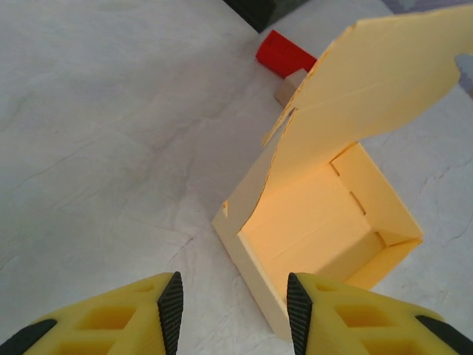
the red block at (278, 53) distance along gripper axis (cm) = 27.0
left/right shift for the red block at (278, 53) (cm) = 4.9 right
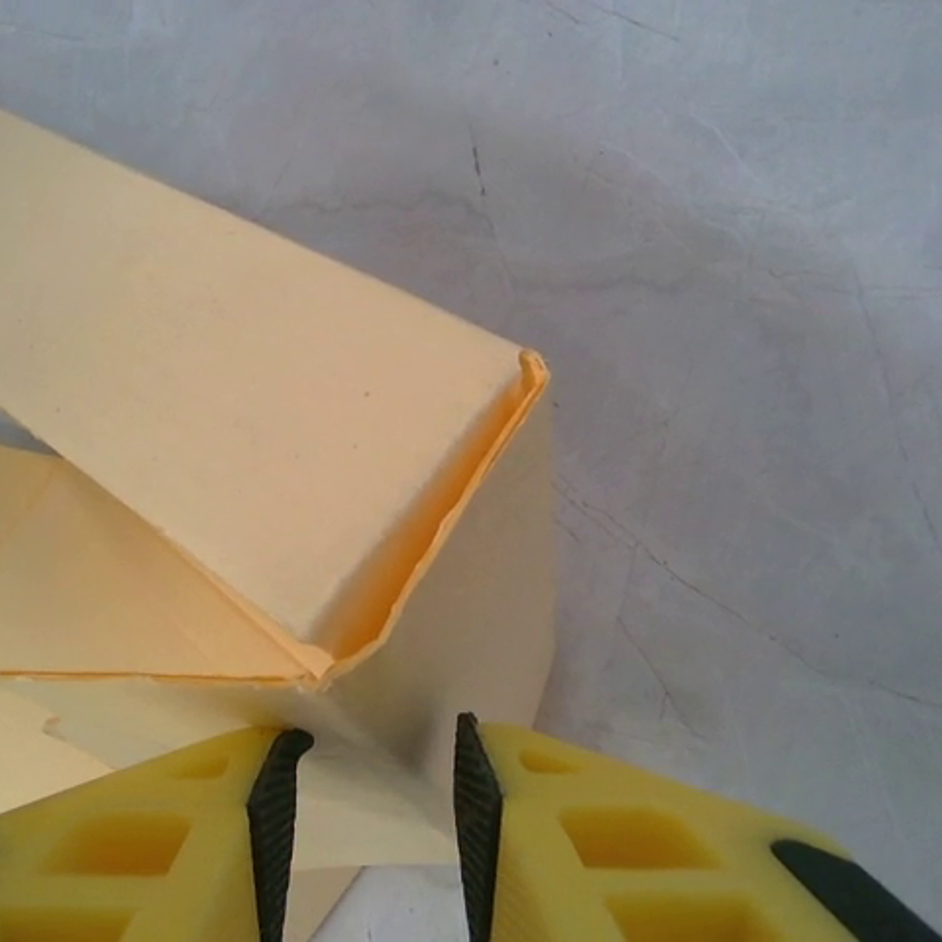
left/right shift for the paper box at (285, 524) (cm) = 0.9 left
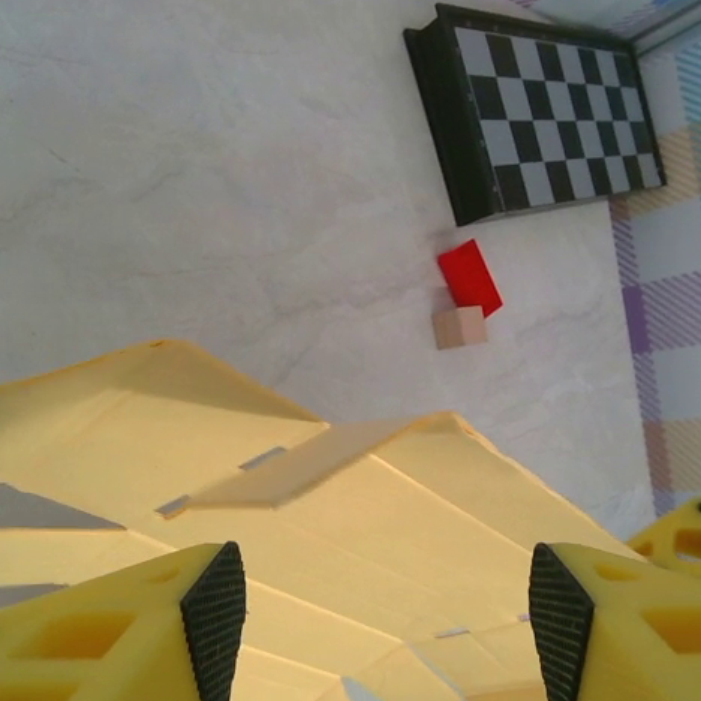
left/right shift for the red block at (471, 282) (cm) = 7.6 right
